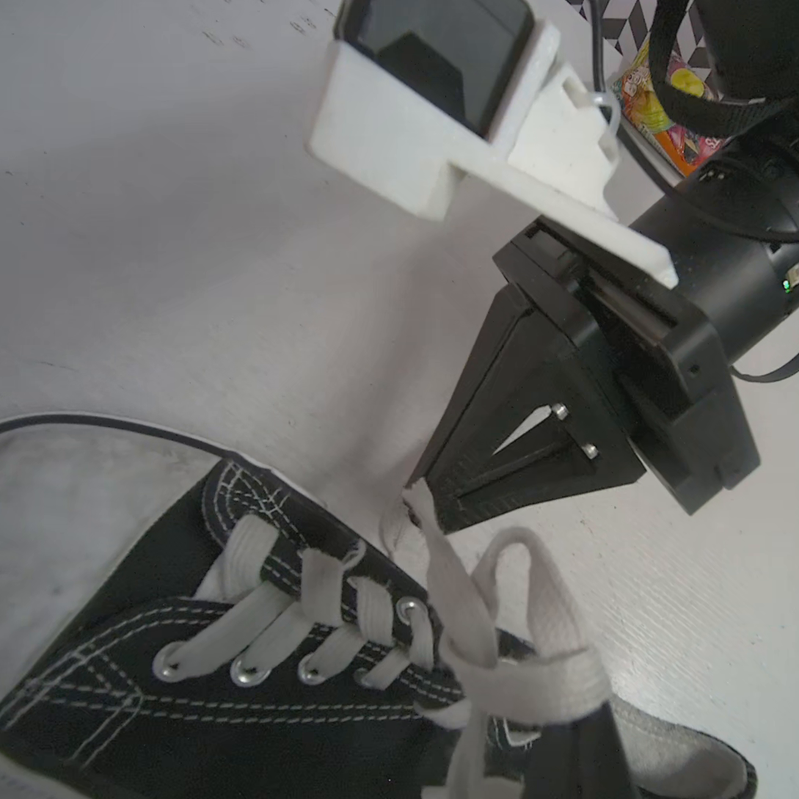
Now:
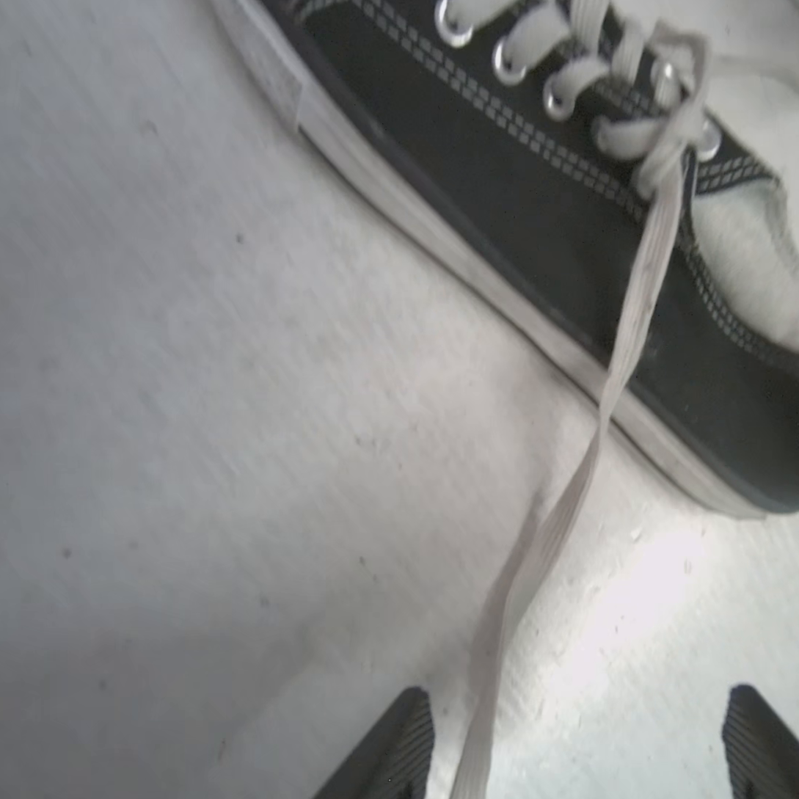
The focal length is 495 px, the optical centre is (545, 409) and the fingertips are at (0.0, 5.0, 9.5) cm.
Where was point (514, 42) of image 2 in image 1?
[316, 658]
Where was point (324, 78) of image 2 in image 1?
out of view
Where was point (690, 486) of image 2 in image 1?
out of view
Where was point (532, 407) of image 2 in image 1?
out of view
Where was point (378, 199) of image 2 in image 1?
out of view
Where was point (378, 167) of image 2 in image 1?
out of view
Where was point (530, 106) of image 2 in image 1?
[345, 691]
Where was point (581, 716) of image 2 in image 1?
out of view
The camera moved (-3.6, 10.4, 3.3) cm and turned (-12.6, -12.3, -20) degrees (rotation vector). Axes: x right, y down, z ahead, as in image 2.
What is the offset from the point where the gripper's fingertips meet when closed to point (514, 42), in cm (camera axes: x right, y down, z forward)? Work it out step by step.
Match in image 1: (316, 658)
Lens distortion: small, but non-square pixels can throw off triangulation
Depth by eye: about 13.0 cm
Right of the camera: about -0.8 cm
Down from the camera: about -9.1 cm
From the fingertips = (right, down, depth) - fingertips = (-0.8, -9.1, 13.0) - (0.0, 5.0, 9.5) = (-0.8, -14.1, 3.5) cm
Would the fingertips close on that exact spot? no
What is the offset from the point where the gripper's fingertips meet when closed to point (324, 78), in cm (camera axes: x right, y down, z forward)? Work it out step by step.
Match in image 1: out of view, so can't triangulate
Depth by eye: about 12.0 cm
Right of the camera: about -5.4 cm
Down from the camera: about -7.6 cm
From the fingertips = (right, down, depth) - fingertips = (-5.4, -7.6, 12.0) - (0.0, 5.0, 9.5) = (-5.4, -12.6, 2.5) cm
Would the fingertips close on that exact spot? no
